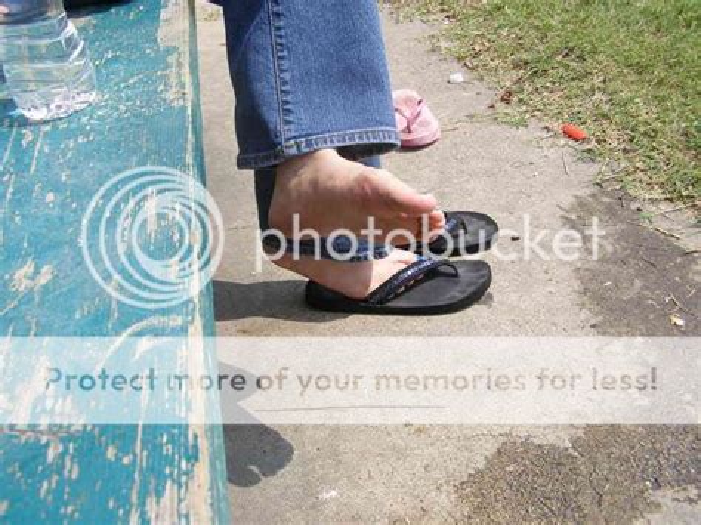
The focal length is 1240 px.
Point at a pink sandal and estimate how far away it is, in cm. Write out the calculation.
Position in the image: (414, 120)
Edges: (401, 89), (426, 145)
Apparent size = √((426 − 401)² + (145 − 89)²) = 61 px
Physical size ≈ 10.7 cm
Depth = focal length × physical size / apparent size = 1240 × 10.7 / 61 = 217.5 cm
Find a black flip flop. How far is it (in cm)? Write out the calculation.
Position in the image: (413, 290)
Edges: (308, 303), (490, 280)
Apparent size = √((490 − 308)² + (303 − 280)²) = 183 px
Physical size ≈ 25.4 cm
Depth = focal length × physical size / apparent size = 1240 × 25.4 / 183 = 172.1 cm
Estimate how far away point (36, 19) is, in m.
1.534
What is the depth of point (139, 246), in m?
1.153
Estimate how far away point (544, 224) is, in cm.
186.1
